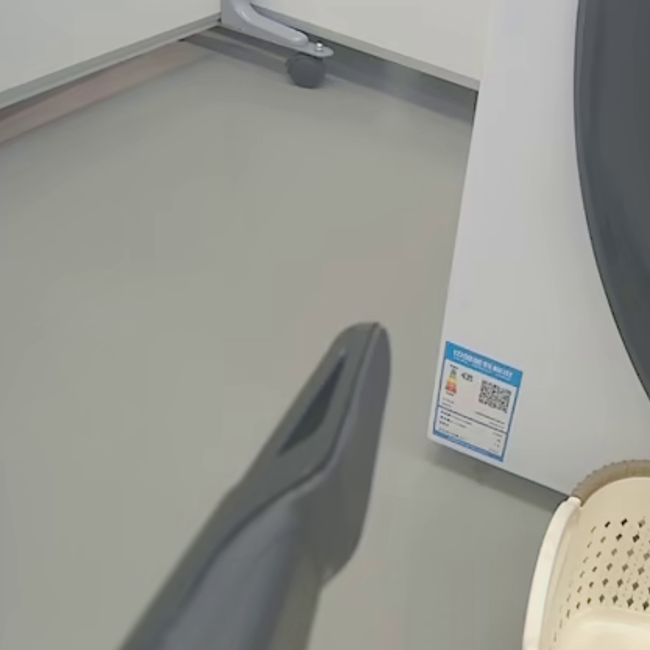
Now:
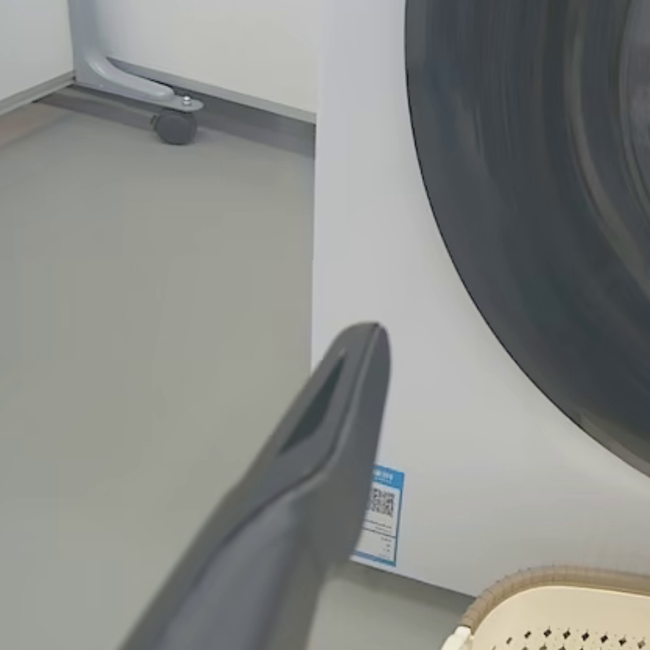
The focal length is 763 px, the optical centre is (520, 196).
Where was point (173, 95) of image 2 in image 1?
[307, 41]
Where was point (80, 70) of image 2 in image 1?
[225, 13]
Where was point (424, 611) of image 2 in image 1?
[522, 507]
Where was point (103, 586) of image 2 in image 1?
[242, 457]
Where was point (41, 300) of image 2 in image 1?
[188, 213]
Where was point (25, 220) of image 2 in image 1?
[174, 143]
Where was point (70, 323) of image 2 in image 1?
[214, 235]
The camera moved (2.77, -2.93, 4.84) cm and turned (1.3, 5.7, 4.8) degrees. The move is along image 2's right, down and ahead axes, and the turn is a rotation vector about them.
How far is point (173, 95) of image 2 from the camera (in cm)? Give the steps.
Match in image 1: (307, 41)
Lens distortion: small
With the camera's turn undone = (307, 41) rotated by (-1.3, -5.7, -4.8) degrees = (212, 76)
Shift in x = 212 - 173 = 39 px
Pixels from centre = 212 - 520 = -308 px
Depth = (focal length * move right - pixels from centre * move ahead) / shift = (763 * 2.77 - (-308) * 4.84) / 39 = (2113.51 - (-1490.72)) / 39 = 3604.23 / 39 = 92.4 cm
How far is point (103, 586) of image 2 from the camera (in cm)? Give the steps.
Match in image 1: (242, 457)
Lens distortion: too large to triangulate
Estimated depth ~ 48.1 cm
